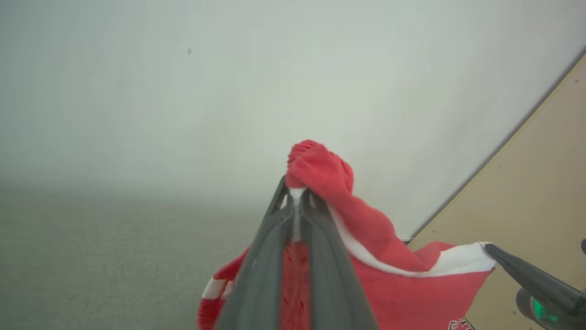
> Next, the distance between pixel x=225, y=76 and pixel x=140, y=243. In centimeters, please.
34.0 cm
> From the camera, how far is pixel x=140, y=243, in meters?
0.327 m
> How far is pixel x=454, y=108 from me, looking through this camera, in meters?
0.770 m
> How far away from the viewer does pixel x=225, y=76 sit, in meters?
0.447 m
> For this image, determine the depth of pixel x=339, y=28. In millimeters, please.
490 mm
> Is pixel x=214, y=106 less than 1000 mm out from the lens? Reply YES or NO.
YES
